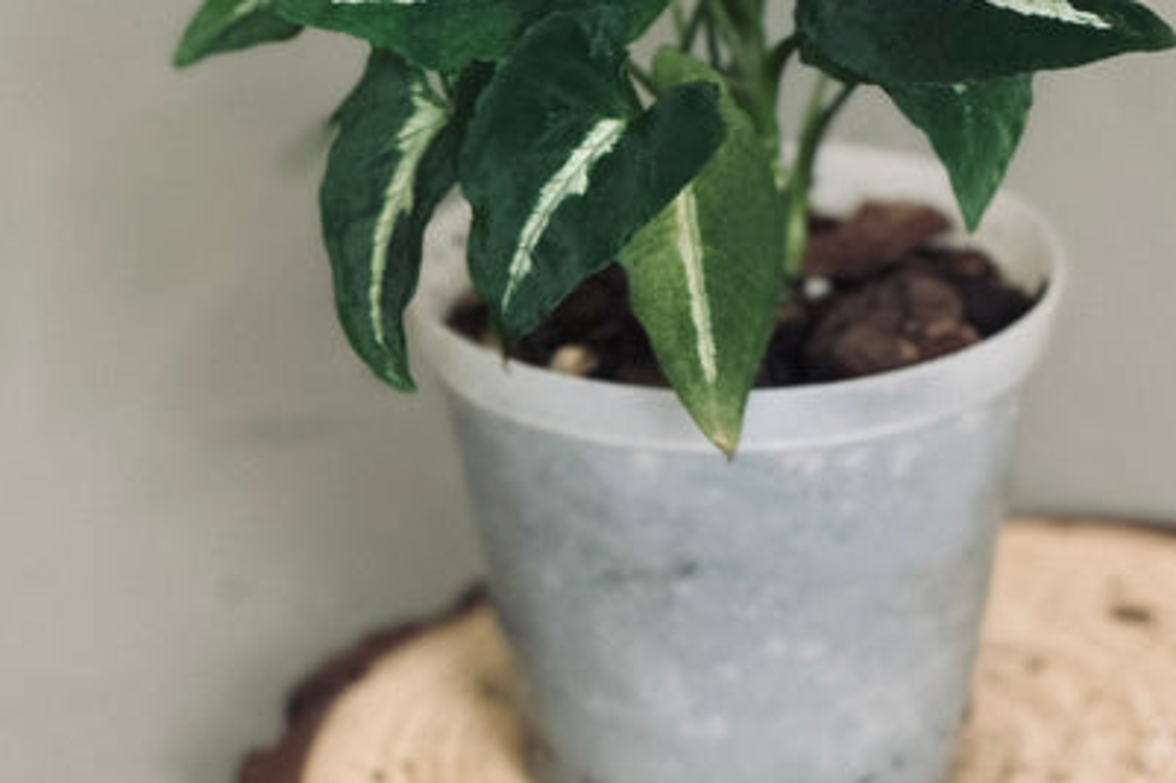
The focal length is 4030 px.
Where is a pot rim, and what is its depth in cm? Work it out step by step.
Position in the image: (772, 400)
Edge pixels: (420, 365), (1054, 306)
Apparent span = sqrt((1054 - 420)^2 + (365 - 306)^2) = 637 px
Actual span ≈ 7.5 cm
Distance from the camera = focal length * actual span / apparent span = 4030 * 7.5 / 637 = 47.4 cm
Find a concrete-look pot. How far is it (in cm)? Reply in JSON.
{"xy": [743, 567], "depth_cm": 47.6}
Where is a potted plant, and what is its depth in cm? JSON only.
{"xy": [699, 218], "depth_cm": 45.1}
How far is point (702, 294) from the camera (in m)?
0.447
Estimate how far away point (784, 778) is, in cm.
49.2
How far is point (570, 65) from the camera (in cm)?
43.5
